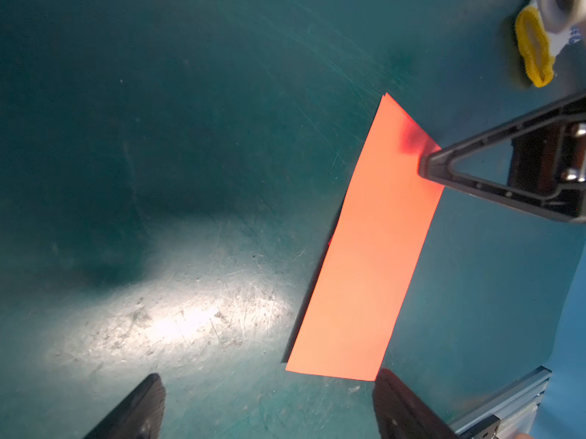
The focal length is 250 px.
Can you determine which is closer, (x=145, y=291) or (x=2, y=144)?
(x=2, y=144)

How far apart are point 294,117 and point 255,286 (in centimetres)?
10.1

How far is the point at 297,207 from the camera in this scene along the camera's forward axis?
16.3cm

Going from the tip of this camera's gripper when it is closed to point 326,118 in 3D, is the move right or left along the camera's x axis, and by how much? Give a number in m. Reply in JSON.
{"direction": "right", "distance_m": 0.030}

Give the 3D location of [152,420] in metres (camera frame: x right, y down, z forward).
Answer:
(-0.048, 0.064, 0.075)

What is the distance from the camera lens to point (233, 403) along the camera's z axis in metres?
0.167

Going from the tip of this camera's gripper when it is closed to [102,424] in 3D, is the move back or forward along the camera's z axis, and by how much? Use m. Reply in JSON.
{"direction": "back", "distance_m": 0.031}

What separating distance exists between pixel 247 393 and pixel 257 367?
2.0 centimetres

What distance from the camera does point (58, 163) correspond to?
0.317 ft

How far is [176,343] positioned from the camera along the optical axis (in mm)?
137

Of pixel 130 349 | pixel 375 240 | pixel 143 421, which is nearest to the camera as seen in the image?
pixel 143 421

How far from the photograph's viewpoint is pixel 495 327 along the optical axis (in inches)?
14.45

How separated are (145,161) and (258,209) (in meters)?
0.065

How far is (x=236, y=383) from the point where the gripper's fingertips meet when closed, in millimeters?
95

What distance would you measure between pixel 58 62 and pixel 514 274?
48.8 cm

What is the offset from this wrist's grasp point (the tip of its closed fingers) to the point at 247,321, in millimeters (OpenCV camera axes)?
(-21, 9, 68)

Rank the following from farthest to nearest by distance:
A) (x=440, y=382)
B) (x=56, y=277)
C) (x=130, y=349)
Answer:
(x=440, y=382)
(x=130, y=349)
(x=56, y=277)

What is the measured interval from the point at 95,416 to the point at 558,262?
2.013 feet

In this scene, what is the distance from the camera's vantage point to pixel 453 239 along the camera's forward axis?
265 mm

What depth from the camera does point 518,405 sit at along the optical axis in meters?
0.483

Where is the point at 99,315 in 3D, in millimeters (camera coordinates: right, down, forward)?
(-99, 46, 114)

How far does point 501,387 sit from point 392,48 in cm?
53.3

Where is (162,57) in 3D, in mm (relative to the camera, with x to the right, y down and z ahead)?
(-61, -69, 110)

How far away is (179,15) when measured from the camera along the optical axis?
111 millimetres

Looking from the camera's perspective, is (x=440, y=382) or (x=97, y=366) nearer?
(x=97, y=366)

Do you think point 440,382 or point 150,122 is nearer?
point 150,122

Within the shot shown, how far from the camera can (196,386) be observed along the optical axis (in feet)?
0.490
